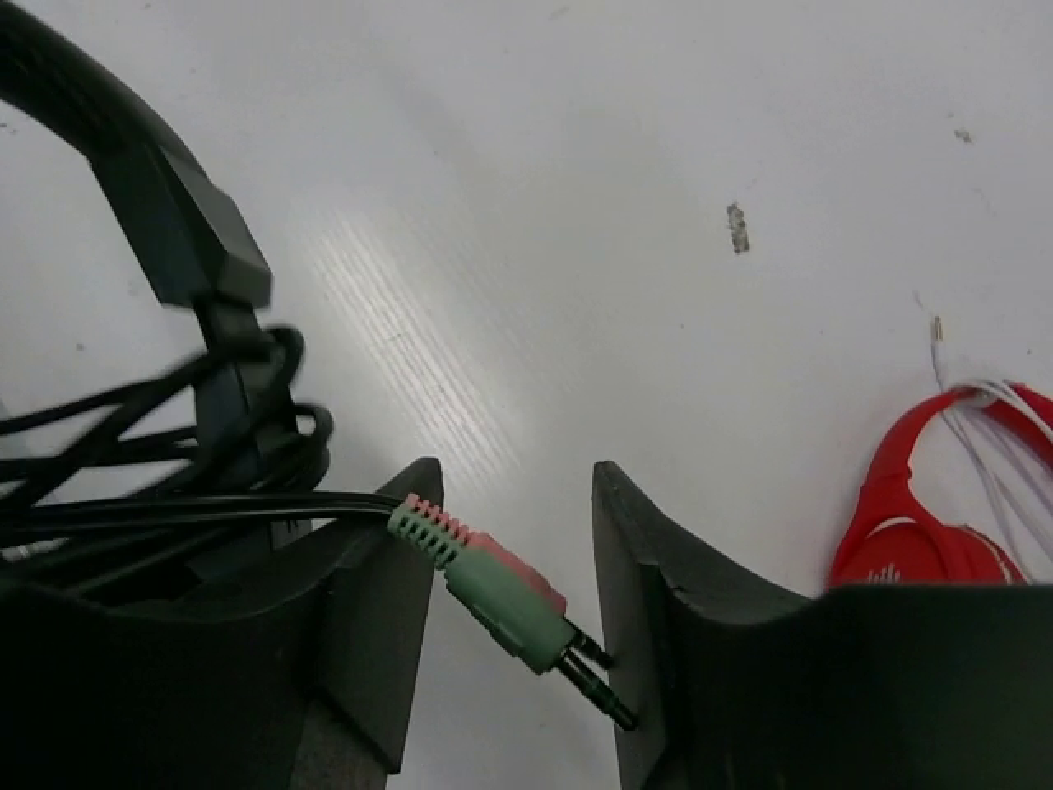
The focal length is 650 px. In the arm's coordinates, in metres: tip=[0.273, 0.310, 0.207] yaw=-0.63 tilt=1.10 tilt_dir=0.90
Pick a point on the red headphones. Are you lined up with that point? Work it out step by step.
Red headphones: at (894, 542)
Spot straight below the gripper: (500, 510)
Offset right in the picture ≈ 0.184 m
Offset up in the picture ≈ -0.015 m
Picture right, in the arm's axes = (cos(yaw), sin(yaw)) = (cos(-0.63), sin(-0.63)) = (0.808, -0.589)
Picture up, in the arm's axes = (-sin(yaw), cos(yaw)) = (0.589, 0.808)
Move = offset right × picture right + offset up × picture up = 0.184 × (0.808, -0.589) + (-0.015) × (0.589, 0.808) = (0.140, -0.120) m
Target = tip + move = (0.273, 0.310) + (0.140, -0.120) = (0.413, 0.190) m
Distance to move = √(0.140² + (-0.120)²) = 0.184 m
Lined up (within 0.02 m)? 0.184 ≥ 0.02, so no
